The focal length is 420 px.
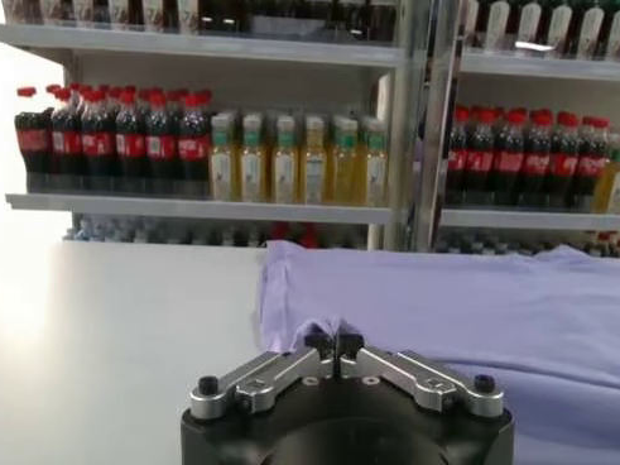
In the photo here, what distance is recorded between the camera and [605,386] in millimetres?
249

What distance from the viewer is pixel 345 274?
404mm

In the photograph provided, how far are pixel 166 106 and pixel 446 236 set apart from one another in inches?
33.86

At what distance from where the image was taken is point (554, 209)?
104.8 cm

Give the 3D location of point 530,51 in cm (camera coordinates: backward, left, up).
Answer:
(-98.3, -52.0, 42.5)

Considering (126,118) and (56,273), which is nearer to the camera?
(56,273)

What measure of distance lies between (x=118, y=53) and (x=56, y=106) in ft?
1.115

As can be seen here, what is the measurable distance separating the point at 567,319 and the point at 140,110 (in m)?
0.914

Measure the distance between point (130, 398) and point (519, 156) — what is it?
102.7cm

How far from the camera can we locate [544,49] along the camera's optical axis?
0.984 meters

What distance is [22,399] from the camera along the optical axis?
0.716 ft

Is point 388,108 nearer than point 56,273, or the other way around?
point 56,273

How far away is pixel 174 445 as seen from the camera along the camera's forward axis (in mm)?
196

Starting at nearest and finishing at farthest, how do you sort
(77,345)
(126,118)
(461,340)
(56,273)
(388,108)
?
1. (77,345)
2. (461,340)
3. (56,273)
4. (126,118)
5. (388,108)

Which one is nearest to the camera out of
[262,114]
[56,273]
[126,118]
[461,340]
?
[461,340]

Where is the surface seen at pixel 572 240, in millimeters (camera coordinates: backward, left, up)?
(-1298, -820, -26)

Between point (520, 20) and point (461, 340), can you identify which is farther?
point (520, 20)

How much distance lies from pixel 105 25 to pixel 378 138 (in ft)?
2.151

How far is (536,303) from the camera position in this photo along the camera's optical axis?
0.365 m

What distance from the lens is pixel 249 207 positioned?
0.968 metres

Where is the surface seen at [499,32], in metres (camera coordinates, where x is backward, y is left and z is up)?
(-0.962, -0.436, 0.460)

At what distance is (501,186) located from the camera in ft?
3.378

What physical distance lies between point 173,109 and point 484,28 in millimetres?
741
